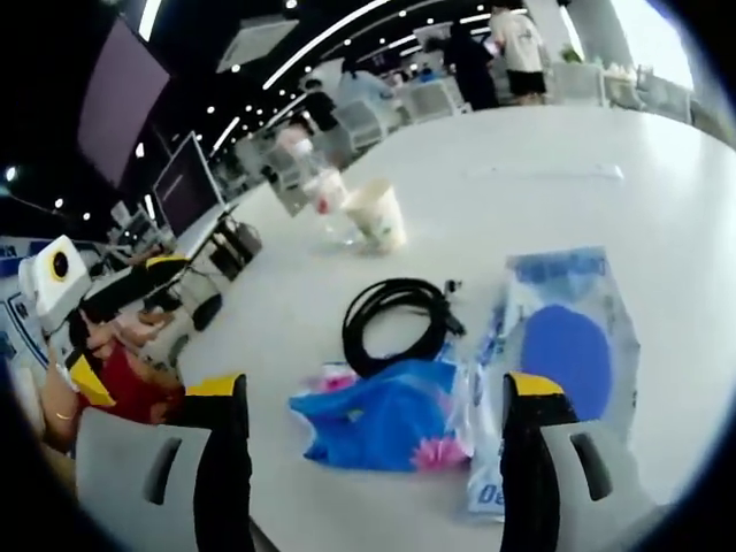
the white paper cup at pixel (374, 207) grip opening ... 5.5 centimetres
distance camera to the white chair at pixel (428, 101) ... 173.5 centimetres
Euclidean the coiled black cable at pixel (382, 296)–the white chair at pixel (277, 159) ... 264.7 centimetres
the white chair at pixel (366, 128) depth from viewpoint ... 210.5 centimetres
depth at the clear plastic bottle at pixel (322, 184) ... 32.0 centimetres
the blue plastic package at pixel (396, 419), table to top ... 4.5 centimetres
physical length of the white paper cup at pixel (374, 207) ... 9.6 centimetres
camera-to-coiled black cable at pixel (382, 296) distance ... 25.6 centimetres
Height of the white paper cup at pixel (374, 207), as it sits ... 7.7 centimetres
